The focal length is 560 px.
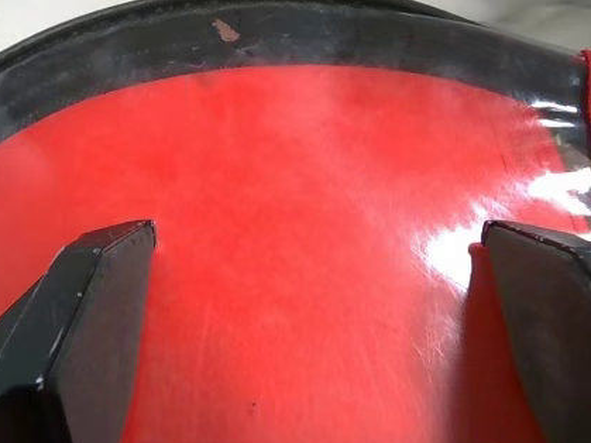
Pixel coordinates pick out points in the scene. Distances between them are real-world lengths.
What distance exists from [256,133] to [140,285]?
0.05 m

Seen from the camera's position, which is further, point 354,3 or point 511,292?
point 354,3

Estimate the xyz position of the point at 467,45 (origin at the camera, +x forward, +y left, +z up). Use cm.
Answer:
(13.7, -4.2, 4.4)

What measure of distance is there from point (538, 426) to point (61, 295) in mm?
75

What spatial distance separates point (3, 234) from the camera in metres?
0.11

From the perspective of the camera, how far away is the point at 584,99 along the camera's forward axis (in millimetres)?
131

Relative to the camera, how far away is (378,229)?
113mm

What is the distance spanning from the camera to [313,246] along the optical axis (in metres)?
0.11

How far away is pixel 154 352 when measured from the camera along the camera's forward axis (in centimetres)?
9.9

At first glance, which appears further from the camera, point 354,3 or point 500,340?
point 354,3

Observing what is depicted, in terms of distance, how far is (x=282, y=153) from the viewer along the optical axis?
0.12 meters

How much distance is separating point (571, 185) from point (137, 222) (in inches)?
3.58

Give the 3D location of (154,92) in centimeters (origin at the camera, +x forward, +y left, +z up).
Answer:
(12.8, 3.3, 3.0)

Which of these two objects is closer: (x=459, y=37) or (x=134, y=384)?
(x=134, y=384)

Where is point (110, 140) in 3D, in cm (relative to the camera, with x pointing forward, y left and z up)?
(12.1, 4.1, 1.8)

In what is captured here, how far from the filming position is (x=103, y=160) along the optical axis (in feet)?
0.39

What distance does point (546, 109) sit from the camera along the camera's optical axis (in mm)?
131

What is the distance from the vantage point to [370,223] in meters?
0.11

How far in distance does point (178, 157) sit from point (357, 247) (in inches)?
1.70

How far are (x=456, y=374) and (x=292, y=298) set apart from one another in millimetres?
31
